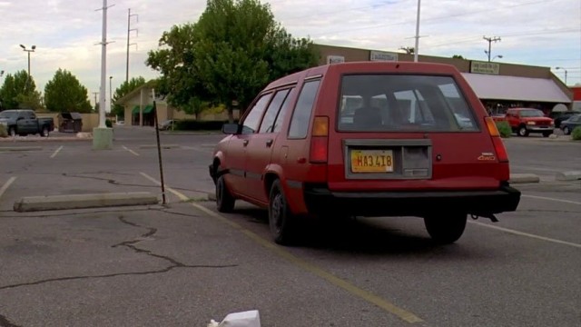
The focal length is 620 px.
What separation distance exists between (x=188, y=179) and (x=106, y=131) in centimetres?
1308

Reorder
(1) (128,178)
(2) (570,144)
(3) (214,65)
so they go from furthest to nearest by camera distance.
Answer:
(3) (214,65) > (2) (570,144) > (1) (128,178)

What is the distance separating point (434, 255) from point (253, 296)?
7.48ft

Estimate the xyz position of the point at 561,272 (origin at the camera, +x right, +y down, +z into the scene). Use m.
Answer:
(2.43, 0.97, 5.54)

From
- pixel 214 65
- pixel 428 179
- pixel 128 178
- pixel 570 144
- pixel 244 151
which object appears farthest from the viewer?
pixel 214 65

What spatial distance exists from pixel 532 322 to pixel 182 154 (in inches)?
748

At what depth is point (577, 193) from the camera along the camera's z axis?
1173 centimetres

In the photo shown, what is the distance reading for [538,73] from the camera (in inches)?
2936

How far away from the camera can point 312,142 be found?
18.8ft

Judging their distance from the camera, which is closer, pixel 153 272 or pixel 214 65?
pixel 153 272

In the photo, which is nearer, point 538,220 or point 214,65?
point 538,220

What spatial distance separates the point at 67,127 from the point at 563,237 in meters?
43.0

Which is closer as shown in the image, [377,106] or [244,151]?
[377,106]

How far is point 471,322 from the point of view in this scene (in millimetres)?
4145

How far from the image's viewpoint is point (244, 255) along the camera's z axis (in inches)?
239

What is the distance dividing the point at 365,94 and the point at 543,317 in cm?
267

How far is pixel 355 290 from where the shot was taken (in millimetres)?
4887

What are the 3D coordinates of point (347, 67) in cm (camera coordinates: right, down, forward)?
(56, -95, 610)

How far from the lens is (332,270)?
218 inches

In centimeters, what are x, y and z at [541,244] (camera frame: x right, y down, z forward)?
(274, 89, 674)

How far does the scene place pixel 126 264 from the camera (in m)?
5.67

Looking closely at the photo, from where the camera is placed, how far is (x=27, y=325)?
13.3ft

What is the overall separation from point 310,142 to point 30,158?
1602 cm
